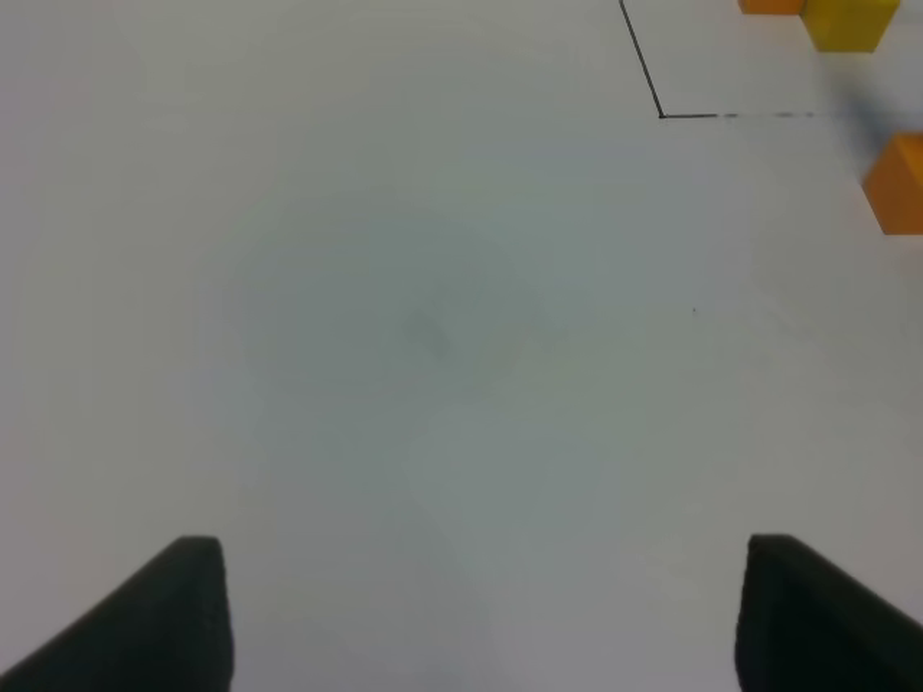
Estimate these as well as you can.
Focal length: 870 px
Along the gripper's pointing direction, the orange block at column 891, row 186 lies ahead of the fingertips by 364 mm.
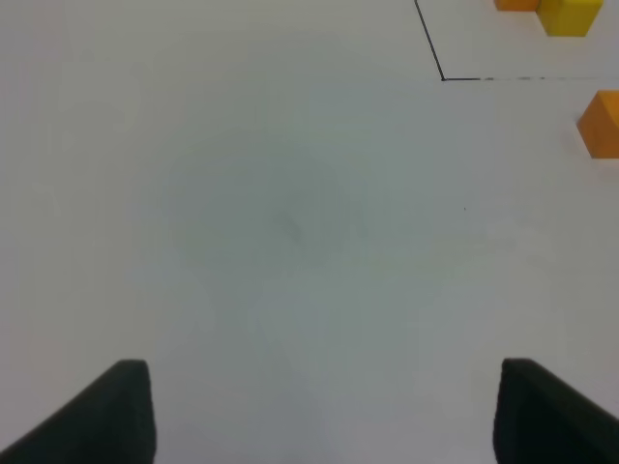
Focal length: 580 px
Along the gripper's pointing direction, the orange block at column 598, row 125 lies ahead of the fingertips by 363 mm.
